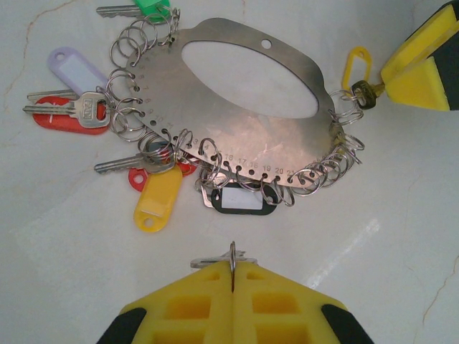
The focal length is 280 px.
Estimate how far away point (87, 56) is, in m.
0.198
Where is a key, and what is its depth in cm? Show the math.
Position in the image: (138, 161)
Opposite edges: (99, 164), (174, 163)
Size in the image = sqrt((174 - 99)^2 + (164 - 163)^2) = 75 px
Physical size: about 4.9 cm
Depth = focal length * physical size / size in the image = 280 * 4.9 / 75 = 18.3 cm
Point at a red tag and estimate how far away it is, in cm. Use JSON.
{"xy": [58, 122], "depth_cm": 18.2}
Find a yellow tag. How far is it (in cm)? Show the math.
Position in the image: (158, 196)
Opposite edges: (145, 231), (167, 171)
Size in the image = sqrt((167 - 145)^2 + (231 - 171)^2) = 64 px
Physical size: about 4.1 cm
Depth = focal length * physical size / size in the image = 280 * 4.1 / 64 = 17.9 cm
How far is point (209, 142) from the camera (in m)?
0.198
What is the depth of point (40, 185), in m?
0.178
